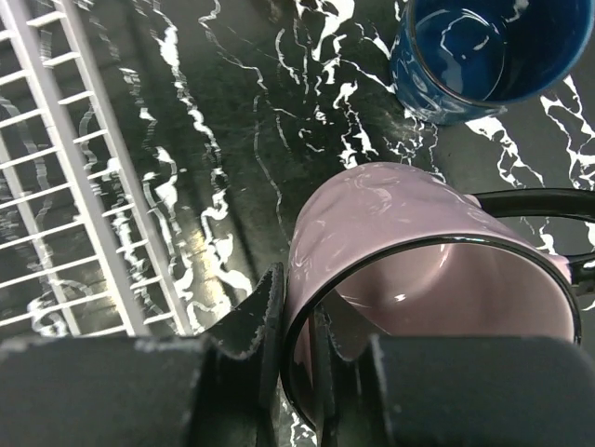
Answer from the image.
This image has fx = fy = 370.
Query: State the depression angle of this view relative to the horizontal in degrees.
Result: 81°
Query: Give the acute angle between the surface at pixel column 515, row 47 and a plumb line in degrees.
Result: 1°
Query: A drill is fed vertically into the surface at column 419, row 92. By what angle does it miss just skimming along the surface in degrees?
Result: 1°
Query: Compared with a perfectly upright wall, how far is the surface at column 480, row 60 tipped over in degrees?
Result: 83°
